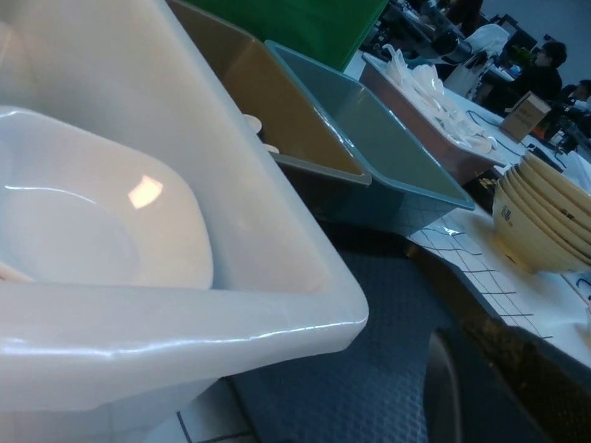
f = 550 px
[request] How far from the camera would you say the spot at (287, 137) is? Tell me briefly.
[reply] Measured from the camera, the spot at (287, 137) is 0.669 metres away.
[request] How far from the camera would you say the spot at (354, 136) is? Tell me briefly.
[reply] Measured from the camera, the spot at (354, 136) is 0.885 metres away.
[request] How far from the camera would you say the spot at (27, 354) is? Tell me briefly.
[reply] Measured from the camera, the spot at (27, 354) is 0.142 metres away.
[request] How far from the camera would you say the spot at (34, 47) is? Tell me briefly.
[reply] Measured from the camera, the spot at (34, 47) is 0.487 metres away.
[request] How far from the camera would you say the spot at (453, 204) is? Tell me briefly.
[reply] Measured from the camera, the spot at (453, 204) is 0.726 metres away.
